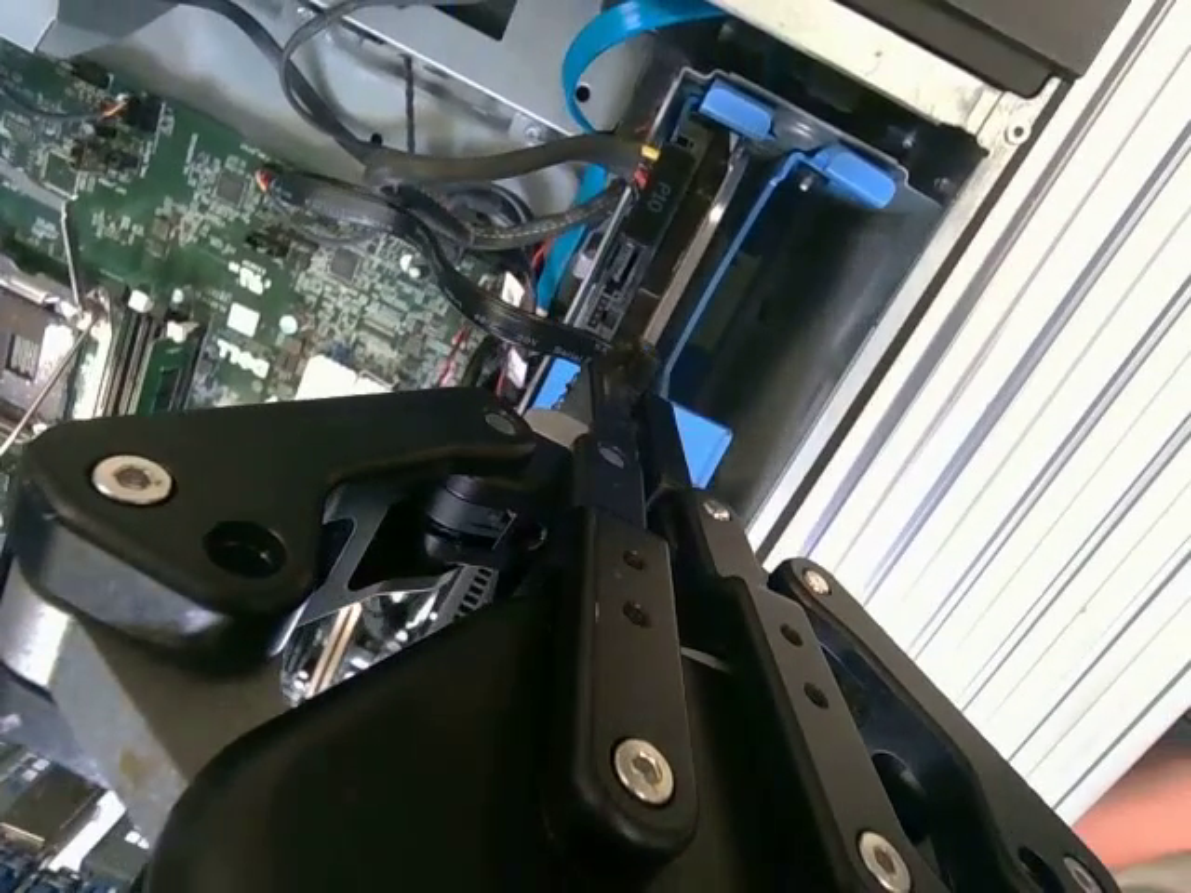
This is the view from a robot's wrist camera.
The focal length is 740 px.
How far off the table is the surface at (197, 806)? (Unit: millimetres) 317 mm.
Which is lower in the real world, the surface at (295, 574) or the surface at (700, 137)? The surface at (700, 137).
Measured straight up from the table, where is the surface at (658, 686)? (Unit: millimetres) 290 mm.
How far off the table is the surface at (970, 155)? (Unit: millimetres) 175 mm.
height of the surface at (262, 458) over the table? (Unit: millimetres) 282 mm.
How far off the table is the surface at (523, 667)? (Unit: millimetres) 288 mm.
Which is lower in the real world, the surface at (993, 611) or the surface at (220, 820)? The surface at (993, 611).
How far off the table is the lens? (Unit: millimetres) 354 mm.
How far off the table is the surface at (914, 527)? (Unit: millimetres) 0 mm.
